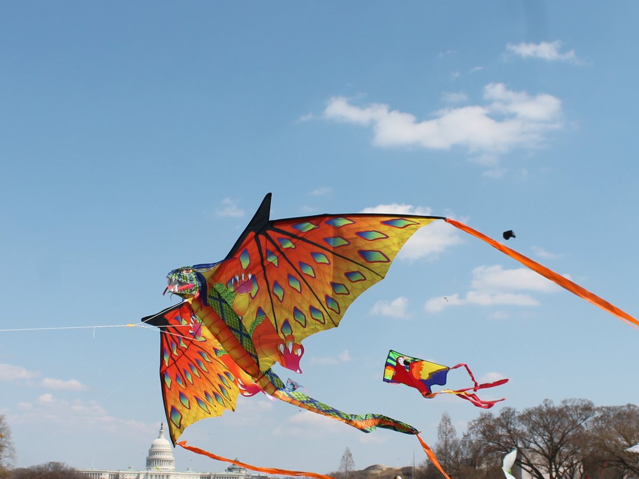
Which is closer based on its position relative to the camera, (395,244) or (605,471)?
(395,244)

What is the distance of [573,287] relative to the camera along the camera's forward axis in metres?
5.69

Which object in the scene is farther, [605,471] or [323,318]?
[605,471]

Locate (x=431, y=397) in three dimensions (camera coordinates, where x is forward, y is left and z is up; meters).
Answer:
(7.76, -1.12, -1.58)

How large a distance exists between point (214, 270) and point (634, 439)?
59.6 metres

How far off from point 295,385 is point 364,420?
1079 millimetres

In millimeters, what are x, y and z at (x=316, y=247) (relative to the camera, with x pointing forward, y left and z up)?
(7583, 30, -77)

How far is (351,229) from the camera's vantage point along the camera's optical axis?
289 inches

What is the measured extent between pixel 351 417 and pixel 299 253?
1.71 meters

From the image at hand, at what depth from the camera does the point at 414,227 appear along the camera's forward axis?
7.16m

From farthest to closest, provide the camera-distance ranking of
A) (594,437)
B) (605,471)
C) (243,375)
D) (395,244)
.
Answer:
(605,471), (594,437), (243,375), (395,244)

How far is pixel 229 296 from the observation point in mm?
8022

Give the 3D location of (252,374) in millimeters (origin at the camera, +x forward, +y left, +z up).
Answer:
(8153, 702, -1429)

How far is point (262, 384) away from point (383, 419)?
1.37 metres

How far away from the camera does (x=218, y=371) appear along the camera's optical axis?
1032cm

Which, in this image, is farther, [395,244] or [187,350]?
[187,350]

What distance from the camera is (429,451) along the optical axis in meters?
6.94

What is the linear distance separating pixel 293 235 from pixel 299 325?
0.98 m

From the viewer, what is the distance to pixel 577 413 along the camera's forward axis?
68259 millimetres

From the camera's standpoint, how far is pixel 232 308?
8.06 metres

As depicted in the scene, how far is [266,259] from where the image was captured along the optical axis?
7.73 m

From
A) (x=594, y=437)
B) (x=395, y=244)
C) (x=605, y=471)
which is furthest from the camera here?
(x=605, y=471)

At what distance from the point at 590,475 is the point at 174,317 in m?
68.0
